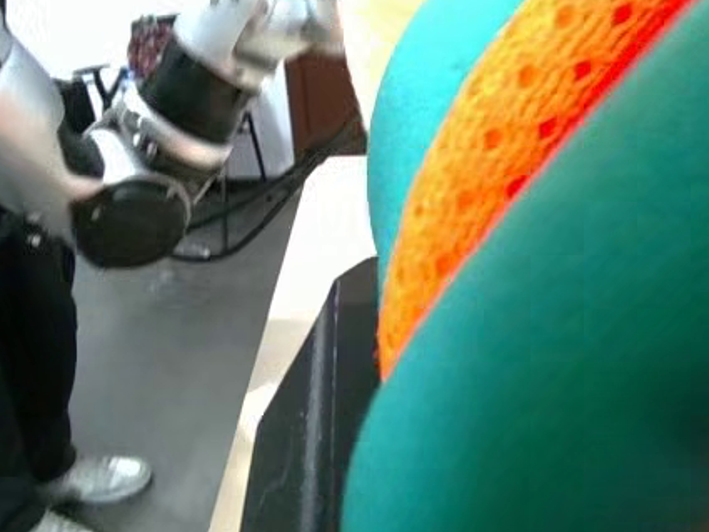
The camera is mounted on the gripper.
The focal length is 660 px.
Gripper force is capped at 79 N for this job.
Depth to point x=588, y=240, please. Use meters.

Approximately 0.056 metres.

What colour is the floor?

The floor is grey.

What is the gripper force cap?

79 N

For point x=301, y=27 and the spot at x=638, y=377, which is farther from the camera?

Point x=301, y=27.

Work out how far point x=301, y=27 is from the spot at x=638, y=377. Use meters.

Approximately 0.270 metres.

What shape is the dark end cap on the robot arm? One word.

Round

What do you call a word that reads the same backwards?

A palindrome

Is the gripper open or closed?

I can't tell for sure, because the gripper's jaws aren't clearly visible in this view.

